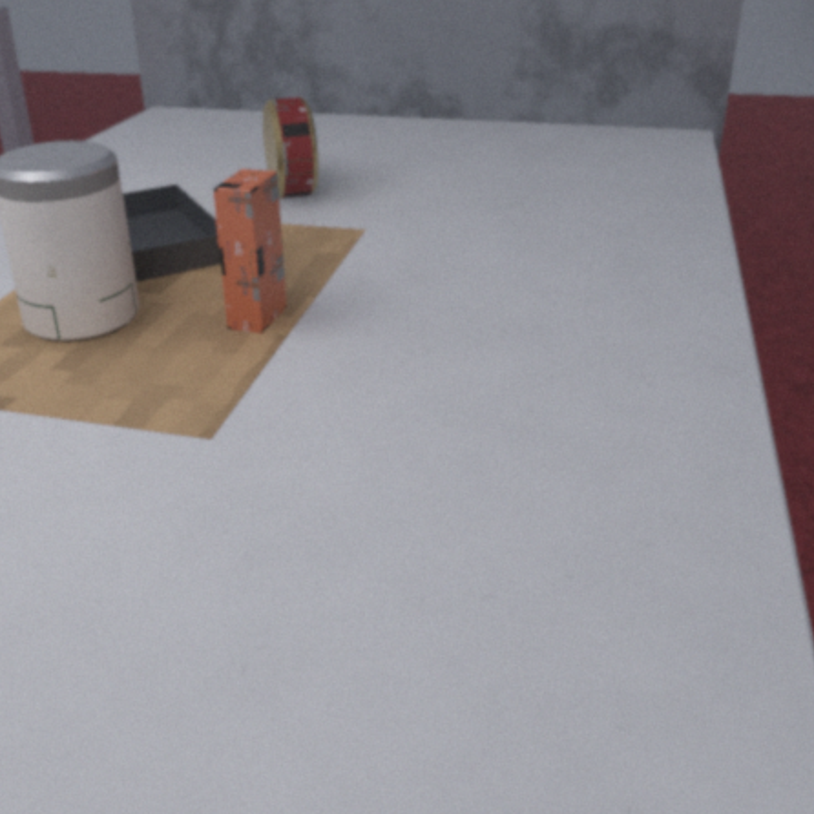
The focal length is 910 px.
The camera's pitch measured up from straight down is 58°.
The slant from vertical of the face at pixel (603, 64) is 0°.
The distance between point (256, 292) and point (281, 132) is 9.4 inches.
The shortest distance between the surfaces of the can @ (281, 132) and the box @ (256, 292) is 7.2 inches.
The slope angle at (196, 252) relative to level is 90°.
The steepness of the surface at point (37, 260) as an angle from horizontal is 90°.
